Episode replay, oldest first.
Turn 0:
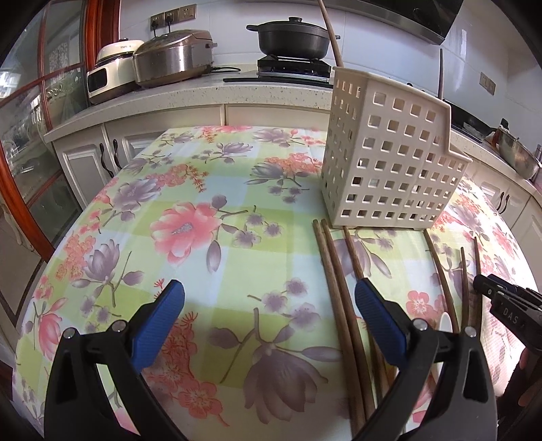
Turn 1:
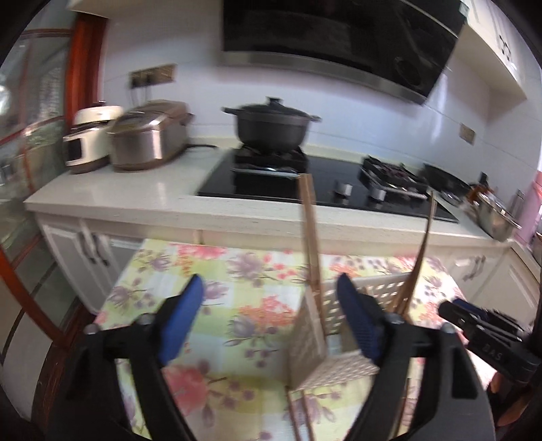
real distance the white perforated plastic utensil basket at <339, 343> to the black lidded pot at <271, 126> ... 50.6 cm.
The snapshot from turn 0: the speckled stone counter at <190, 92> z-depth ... 35.1 cm.
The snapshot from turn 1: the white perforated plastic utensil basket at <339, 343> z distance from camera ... 26.6 cm.
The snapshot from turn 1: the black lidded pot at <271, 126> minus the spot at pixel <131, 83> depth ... -17.1 cm.
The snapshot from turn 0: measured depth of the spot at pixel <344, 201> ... 17.9 cm.
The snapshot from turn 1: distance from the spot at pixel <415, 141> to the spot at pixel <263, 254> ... 100.4 cm.
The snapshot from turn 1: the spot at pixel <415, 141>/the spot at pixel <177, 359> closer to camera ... The spot at pixel <177, 359>.
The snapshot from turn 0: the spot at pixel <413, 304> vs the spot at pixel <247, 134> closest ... The spot at pixel <413, 304>.
